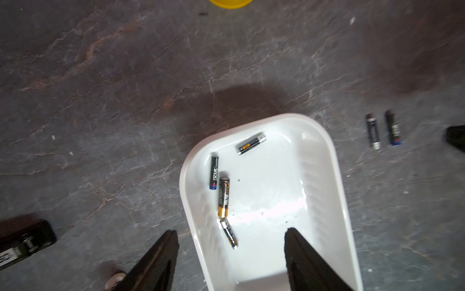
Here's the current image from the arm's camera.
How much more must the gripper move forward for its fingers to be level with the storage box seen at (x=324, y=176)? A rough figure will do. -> 9 centimeters.
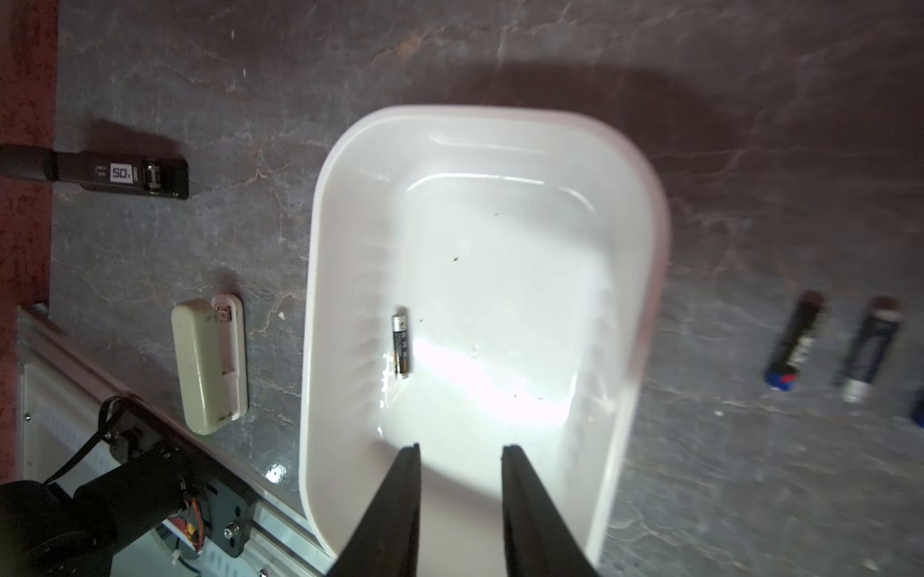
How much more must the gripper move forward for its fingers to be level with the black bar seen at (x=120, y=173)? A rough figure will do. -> 20 centimeters.
